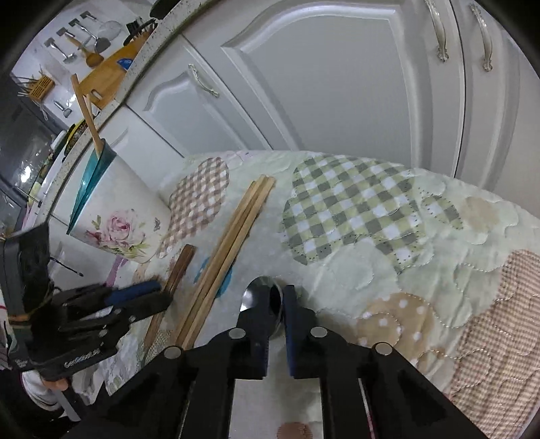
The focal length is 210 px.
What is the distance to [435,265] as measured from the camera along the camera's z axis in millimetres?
87

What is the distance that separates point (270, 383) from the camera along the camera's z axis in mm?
103

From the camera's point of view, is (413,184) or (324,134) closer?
(413,184)

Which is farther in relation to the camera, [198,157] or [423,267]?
[198,157]

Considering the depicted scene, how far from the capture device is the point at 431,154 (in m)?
0.281

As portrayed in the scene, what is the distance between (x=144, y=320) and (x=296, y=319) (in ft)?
0.606

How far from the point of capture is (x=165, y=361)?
0.201ft

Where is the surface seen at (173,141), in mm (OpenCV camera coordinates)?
(-373, -370, 660)

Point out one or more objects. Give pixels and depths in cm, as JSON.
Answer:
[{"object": "spoon", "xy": [256, 292], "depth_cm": 11.9}, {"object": "floral holder", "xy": [125, 223], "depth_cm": 18.6}, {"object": "chopsticks", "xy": [230, 250], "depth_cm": 16.3}, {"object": "cloth", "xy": [354, 209], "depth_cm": 12.6}]

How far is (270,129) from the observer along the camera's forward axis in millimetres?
438

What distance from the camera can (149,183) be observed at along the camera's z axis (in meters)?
0.671

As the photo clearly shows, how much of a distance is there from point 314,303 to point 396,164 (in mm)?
114

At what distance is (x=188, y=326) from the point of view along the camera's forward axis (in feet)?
0.488

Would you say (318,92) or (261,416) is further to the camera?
(318,92)

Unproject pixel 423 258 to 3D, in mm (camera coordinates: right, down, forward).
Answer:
(83, 10, 92)

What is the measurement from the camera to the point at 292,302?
10.5 centimetres

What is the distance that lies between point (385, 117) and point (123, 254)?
44.6cm

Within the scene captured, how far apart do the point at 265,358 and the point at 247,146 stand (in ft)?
1.844
